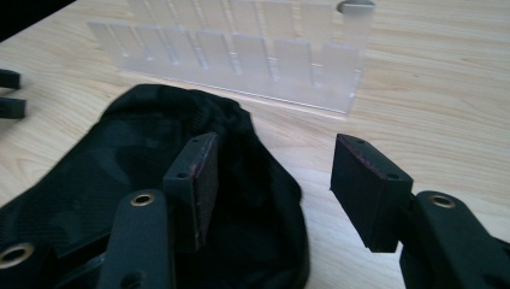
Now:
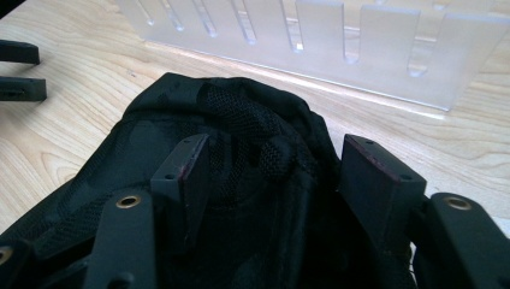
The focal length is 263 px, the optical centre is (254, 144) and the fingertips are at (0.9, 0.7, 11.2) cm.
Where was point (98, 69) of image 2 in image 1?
[76, 92]
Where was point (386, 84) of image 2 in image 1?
[302, 97]
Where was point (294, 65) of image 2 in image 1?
[237, 85]
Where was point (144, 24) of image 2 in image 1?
[121, 56]
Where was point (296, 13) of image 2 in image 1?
[235, 49]
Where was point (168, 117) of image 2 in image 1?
[136, 116]
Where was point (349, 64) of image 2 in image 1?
[275, 83]
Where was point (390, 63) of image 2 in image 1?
[301, 81]
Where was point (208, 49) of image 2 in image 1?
[173, 76]
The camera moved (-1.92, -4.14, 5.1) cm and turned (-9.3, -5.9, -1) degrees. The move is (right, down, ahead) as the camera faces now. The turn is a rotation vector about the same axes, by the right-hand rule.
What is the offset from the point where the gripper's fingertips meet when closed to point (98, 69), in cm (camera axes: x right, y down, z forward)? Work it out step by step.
Same point in image 1: (76, 92)
Lens distortion: small
With the camera's turn undone = (76, 92) rotated by (9.3, 5.9, 1) degrees = (107, 48)
Disparity in y = 48 − 69 = -21 px
Pixels from centre = 48 − 144 = -96 px
Depth = (focal length × move down − pixels from centre × move ahead) / disparity = (263 × (-4.14) − (-96) × 5.1) / (-21) = (-1088.82 − (-489.6)) / (-21) = -599.22 / (-21) = 28.5 cm
Right of the camera ≈ -17.1 cm
Down from the camera ≈ -8.3 cm
Offset = (right, down, depth) − fingertips = (-17.1, -8.3, 28.5) − (0.9, 0.7, 11.2) = (-18.0, -9.0, 17.3) cm
Between the fingers? no
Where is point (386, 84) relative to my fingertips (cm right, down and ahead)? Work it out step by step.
Same point in image 1: (302, 97)
Lens distortion: small
With the camera's turn undone = (302, 97) rotated by (9.3, 5.9, 1) degrees = (335, 51)
Disparity in x = 335 − 386 = -51 px
Pixels from centre = 335 − 254 = 81 px
Depth = (focal length × move right − pixels from centre × move ahead) / disparity = (263 × (-1.92) − 81 × 5.1) / (-51) = (-504.96 − 413.1) / (-51) = -918.06 / (-51) = 18.0 cm
Right of the camera = (x − centre x) × depth / focal length = (386 − 254) × 18.0 / 263 = 9.0 cm
Down from the camera = (y − centre y) × depth / focal length = (84 − 144) × 18.0 / 263 = -4.1 cm
Offset = (right, down, depth) − fingertips = (9.0, -4.1, 18.0) − (0.9, 0.7, 11.2) = (8.1, -4.8, 6.8) cm
Between the fingers? no
